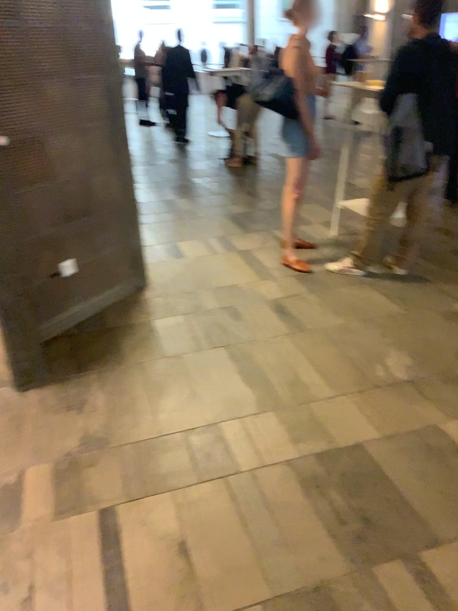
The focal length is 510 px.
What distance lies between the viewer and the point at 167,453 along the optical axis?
2.04 metres

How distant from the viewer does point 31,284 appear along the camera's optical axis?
248cm

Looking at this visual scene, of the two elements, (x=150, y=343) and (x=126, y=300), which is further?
(x=126, y=300)

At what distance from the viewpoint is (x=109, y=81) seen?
114 inches

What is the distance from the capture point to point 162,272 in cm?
377

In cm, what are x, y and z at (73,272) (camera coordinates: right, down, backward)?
(-90, -16, -297)

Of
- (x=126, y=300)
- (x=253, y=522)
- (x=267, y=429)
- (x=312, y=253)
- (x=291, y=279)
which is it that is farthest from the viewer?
(x=312, y=253)

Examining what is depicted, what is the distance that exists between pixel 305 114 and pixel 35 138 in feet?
5.91

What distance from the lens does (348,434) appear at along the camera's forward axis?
2.11 metres

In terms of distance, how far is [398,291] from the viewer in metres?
3.34

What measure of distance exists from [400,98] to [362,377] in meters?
1.69

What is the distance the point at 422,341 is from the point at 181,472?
1533 mm

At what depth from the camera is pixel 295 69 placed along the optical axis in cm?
333

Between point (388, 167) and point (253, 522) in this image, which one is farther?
point (388, 167)

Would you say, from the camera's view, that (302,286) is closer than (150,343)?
No

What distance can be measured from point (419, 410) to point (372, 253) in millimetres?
1519

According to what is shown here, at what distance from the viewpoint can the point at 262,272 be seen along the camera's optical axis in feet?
12.1

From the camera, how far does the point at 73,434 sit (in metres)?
2.17

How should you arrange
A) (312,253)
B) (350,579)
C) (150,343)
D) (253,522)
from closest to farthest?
(350,579) → (253,522) → (150,343) → (312,253)

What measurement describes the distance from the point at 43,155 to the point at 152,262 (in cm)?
147

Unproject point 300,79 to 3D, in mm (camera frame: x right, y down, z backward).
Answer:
(479, -1453, -3357)

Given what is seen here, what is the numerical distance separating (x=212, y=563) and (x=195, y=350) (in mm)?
1292

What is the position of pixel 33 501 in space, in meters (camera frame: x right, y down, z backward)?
(-0.71, 0.73, -1.84)
